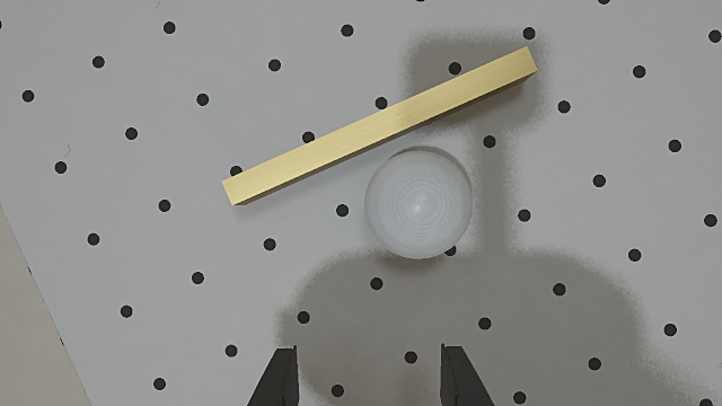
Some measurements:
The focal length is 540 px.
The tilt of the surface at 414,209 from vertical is 81°.
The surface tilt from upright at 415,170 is 53°.
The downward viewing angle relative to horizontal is 88°.
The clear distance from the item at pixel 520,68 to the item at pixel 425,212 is 0.008m.
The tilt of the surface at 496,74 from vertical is 90°.
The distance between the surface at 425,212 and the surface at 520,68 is 0.068m.
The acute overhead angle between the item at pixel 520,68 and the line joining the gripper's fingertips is 23°.
